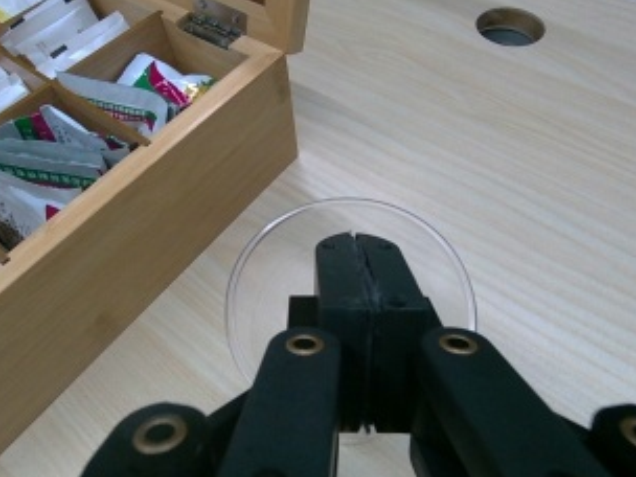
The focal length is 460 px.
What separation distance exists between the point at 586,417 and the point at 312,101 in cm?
23.5

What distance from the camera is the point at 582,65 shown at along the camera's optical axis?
12.40 inches

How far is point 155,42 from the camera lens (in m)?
0.247

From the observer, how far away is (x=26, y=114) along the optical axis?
8.22 inches

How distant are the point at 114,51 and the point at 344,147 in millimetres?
138

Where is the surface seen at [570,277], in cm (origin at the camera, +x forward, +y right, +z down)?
(22.9, 12.7, 1.9)

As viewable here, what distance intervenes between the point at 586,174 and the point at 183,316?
0.238 meters

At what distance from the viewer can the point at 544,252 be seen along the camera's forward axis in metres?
0.237

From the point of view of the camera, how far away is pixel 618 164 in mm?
267

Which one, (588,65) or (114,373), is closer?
(114,373)

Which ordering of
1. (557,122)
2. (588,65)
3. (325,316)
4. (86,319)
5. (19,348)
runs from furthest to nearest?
(588,65) > (557,122) > (86,319) > (19,348) > (325,316)

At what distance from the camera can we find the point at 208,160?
0.694ft

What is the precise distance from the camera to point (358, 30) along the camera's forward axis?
34.9 cm

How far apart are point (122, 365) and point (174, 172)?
0.314 feet

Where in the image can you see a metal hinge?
(212, 21)

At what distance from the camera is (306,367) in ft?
0.219

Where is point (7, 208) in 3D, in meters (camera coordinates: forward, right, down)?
(0.196, -0.136, -0.013)

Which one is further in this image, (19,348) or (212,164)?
(212,164)
